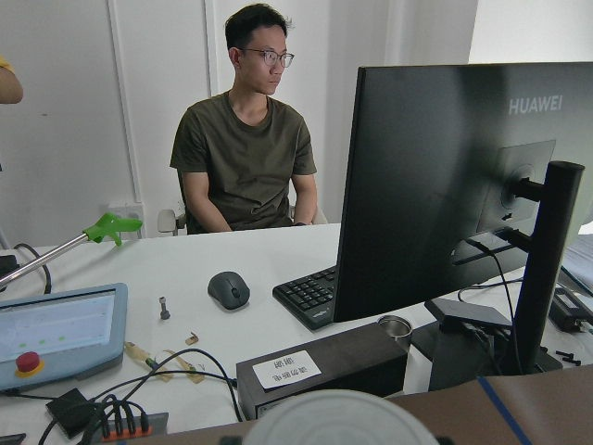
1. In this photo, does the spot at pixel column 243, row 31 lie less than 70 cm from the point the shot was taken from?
No.
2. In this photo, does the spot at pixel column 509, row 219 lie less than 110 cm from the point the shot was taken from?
Yes.
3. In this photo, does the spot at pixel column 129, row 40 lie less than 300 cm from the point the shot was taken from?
Yes.
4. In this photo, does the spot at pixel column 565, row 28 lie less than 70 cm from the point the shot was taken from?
No.
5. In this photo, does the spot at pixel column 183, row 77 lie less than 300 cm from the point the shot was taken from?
Yes.
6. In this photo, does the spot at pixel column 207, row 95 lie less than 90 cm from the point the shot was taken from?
No.
